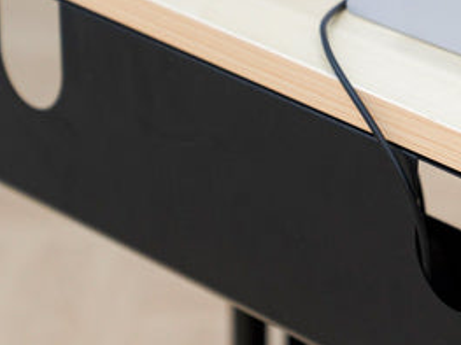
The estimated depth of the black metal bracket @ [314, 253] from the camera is 1.29m.
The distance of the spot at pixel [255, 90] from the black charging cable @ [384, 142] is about 0.10m.
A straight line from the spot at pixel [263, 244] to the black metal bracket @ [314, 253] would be 0.04m long.
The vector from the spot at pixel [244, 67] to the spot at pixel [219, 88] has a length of 0.03m.
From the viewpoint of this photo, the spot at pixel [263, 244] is 1.33m away.
